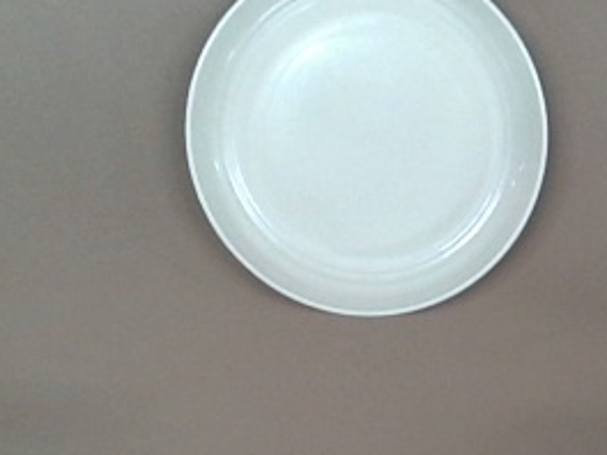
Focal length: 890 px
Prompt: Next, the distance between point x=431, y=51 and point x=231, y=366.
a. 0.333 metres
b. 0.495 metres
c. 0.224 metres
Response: c. 0.224 metres

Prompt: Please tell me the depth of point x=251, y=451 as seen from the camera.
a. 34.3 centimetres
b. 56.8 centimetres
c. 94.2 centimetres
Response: b. 56.8 centimetres

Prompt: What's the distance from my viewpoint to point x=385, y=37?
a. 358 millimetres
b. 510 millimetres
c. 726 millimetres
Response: b. 510 millimetres

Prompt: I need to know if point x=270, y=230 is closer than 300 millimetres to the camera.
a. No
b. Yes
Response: a. No

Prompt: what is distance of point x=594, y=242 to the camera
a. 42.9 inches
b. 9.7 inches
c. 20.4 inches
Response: c. 20.4 inches

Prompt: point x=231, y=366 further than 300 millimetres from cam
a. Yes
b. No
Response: a. Yes

